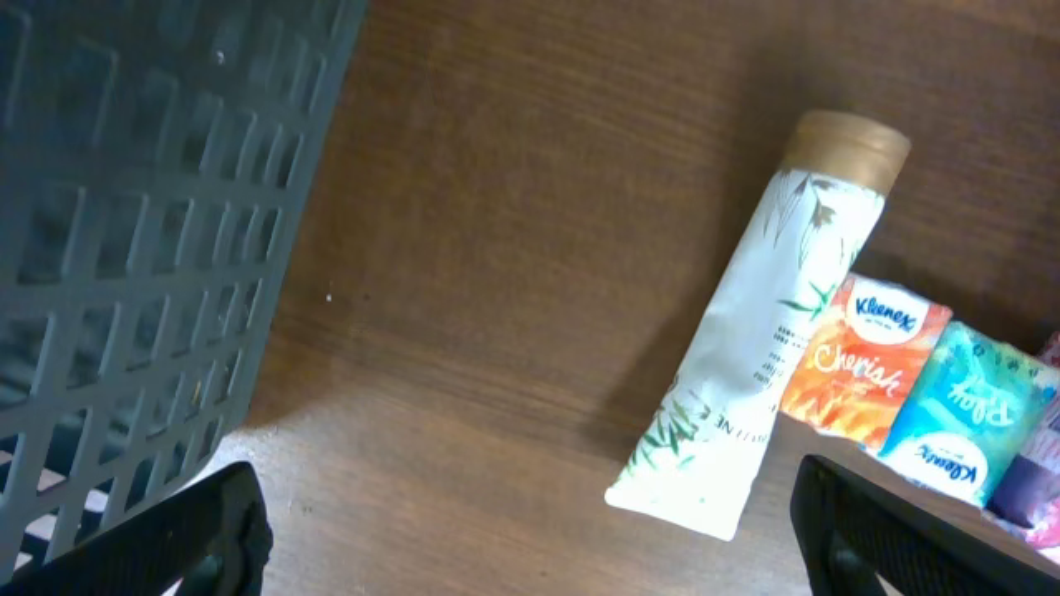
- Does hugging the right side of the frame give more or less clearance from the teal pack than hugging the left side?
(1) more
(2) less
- 2
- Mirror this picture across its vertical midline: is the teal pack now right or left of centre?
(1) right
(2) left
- 2
